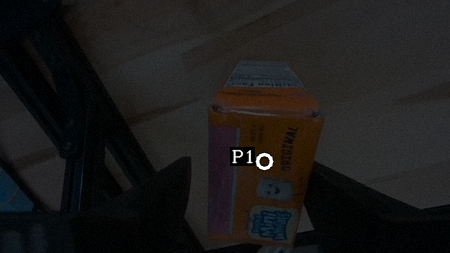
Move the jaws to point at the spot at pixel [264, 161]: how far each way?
5 mm to the right, then 12 mm up
